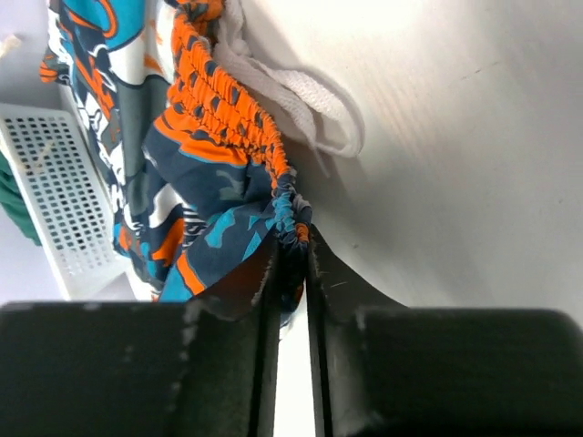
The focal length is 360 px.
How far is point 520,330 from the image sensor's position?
0.033 meters

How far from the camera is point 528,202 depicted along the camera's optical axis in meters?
0.089

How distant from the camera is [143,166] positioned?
0.234m

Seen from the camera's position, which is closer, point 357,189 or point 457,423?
point 457,423

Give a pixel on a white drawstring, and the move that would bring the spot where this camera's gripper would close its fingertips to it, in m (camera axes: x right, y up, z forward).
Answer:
(310, 105), offset (0.007, 0.060, -0.017)

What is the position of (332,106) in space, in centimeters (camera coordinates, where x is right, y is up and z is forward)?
(1.3, 4.1, 12.6)

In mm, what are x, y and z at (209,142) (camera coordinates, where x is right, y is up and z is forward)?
(-39, 36, 162)

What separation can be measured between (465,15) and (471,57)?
10mm

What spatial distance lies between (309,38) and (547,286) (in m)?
0.110

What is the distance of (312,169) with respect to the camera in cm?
14.6

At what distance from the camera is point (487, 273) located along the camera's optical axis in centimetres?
10.1

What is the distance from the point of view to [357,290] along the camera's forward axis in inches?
3.31

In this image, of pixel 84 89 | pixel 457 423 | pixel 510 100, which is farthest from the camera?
pixel 84 89

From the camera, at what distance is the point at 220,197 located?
169 millimetres

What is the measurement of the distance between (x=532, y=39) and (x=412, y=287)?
7.8cm

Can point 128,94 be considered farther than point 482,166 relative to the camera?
Yes

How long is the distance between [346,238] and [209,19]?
0.382 ft

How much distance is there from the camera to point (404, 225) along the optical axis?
11.9 centimetres

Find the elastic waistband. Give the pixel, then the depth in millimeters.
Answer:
(293, 228), 121 millimeters
